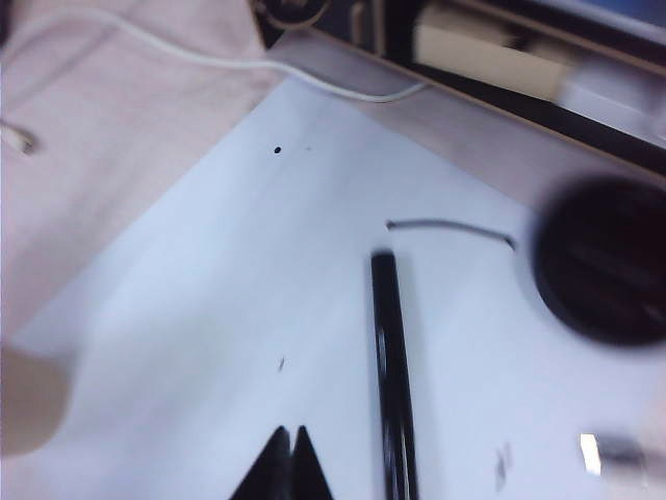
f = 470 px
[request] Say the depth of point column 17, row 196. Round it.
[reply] Roughly 34 cm
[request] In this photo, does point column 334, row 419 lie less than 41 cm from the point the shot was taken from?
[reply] Yes
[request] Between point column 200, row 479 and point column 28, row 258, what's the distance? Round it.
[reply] Roughly 19 cm
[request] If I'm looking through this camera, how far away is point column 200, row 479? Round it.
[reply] Roughly 26 cm
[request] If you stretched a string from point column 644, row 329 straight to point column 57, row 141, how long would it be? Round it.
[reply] Roughly 41 cm
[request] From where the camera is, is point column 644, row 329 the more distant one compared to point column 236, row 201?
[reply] No
